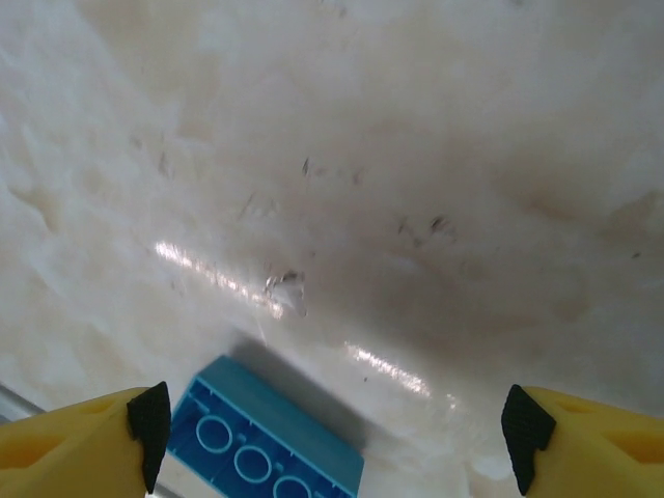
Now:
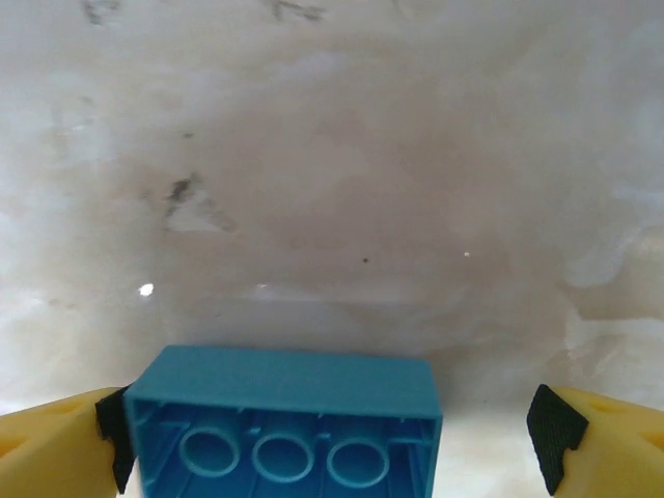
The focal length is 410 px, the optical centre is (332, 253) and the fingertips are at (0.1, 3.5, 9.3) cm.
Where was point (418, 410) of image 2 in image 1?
[344, 485]
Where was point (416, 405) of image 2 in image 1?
[345, 480]
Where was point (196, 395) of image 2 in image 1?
[230, 399]
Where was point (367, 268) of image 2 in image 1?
[363, 385]
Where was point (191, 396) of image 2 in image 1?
[227, 398]
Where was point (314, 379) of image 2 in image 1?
[297, 429]
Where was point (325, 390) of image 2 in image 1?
[300, 440]
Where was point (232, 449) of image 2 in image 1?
[228, 440]
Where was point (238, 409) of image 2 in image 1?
[249, 421]
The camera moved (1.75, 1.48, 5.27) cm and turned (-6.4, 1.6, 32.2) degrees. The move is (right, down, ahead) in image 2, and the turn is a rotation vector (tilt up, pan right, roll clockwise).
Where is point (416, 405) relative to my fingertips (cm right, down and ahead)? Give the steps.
Match in image 1: (345, 480)
Lens distortion: small, but the point shifts too little to triangulate reliably
Estimated depth ≈ 8.3 cm
Right of the camera = (x - centre x) × depth / focal length = (416 - 332) × 8.3 / 410 = 1.7 cm
Down from the camera = (y - centre y) × depth / focal length = (405 - 253) × 8.3 / 410 = 3.1 cm
From the fingertips = (right, down, depth) - fingertips = (1.7, 3.1, 8.3) - (0.1, 3.5, 9.3) = (1.6, -0.4, -1.0) cm
Between the fingers? yes
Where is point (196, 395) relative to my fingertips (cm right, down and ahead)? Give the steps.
Match in image 1: (230, 399)
Lens distortion: small
Corrected for the turn = (230, 399) rotated by (6.4, -1.6, -32.2) degrees = (301, 385)
Shift in x = 301 - 196 = 105 px
Pixels from centre = 301 - 332 = -31 px
Depth = (focal length × move right - pixels from centre × move ahead) / shift = (410 × 1.75 - (-31) × 5.27) / 105 = (717.5 - (-163.37)) / 105 = 880.87 / 105 = 8.4 cm
Right of the camera = (x - centre x) × depth / focal length = (196 - 332) × 8.4 / 410 = -2.8 cm
Down from the camera = (y - centre y) × depth / focal length = (395 - 253) × 8.4 / 410 = 2.9 cm
From the fingertips = (right, down, depth) - fingertips = (-2.8, 2.9, 8.4) - (0.1, 3.5, 9.3) = (-2.9, -0.6, -0.9) cm
Between the fingers? maybe
